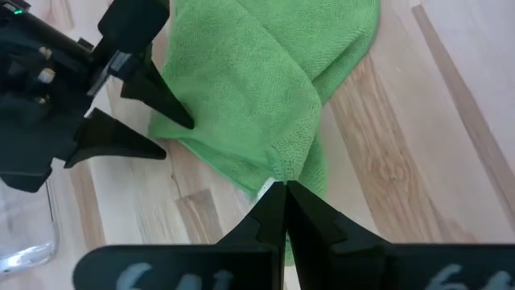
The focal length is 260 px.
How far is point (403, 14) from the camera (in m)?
0.222
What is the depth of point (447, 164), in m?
0.204
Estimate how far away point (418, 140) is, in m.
0.210
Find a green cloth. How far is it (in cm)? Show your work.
Location: (265, 55)
Opposite edges: (165, 65), (328, 100)
Span in pixels = √((328 − 165)² + (100 − 65)²) = 167 px
Actual span ≈ 16.5 cm
Distance from the camera = focal length × actual span / span in pixels = 260 × 16.5 / 167 = 25.7 cm
